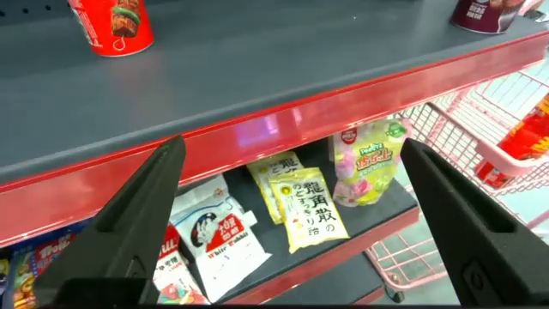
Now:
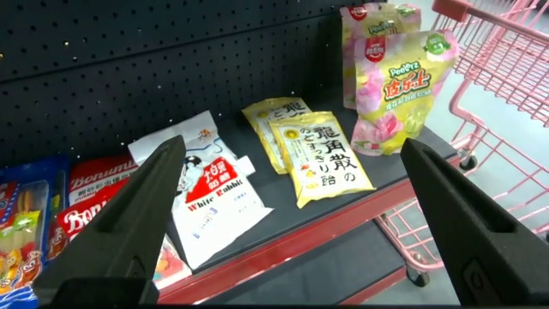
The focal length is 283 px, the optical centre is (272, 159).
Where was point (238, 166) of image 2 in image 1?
[244, 220]
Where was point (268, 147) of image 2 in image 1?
[268, 200]
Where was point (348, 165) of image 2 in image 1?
[329, 217]
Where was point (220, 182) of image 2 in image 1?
[231, 234]
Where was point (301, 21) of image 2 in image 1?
hidden
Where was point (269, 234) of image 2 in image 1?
[268, 275]
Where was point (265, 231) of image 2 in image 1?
[265, 272]
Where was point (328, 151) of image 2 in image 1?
[314, 205]
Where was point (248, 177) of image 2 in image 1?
[252, 227]
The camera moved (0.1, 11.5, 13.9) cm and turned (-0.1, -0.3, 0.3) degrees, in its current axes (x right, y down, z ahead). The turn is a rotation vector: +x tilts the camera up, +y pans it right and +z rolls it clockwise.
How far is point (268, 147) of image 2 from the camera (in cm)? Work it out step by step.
Same point in image 1: (268, 200)
Lens distortion: small
Without the rotation = (268, 200) rotated by (0.1, 0.3, -0.3) degrees = (270, 200)
Disparity in y = 200 - 147 = 53 px
Pixels from centre = 200 - 159 = 41 px
Depth = (focal length · move down - pixels from centre · move ahead) / disparity = (283 · 11.5 - 41 · 13.9) / 53 = (3254.5 - 569.9) / 53 = 2684.6 / 53 = 50.7 cm
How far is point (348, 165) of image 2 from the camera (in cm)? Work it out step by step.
Same point in image 1: (329, 217)
Lens distortion: small
Without the rotation = (329, 217) rotated by (0.1, 0.3, -0.3) degrees = (331, 216)
Disparity in y = 216 - 165 = 51 px
Pixels from centre = 216 - 159 = 57 px
Depth = (focal length · move down - pixels from centre · move ahead) / disparity = (283 · 11.5 - 57 · 13.9) / 51 = (3254.5 - 792.3) / 51 = 2462.2 / 51 = 48.3 cm
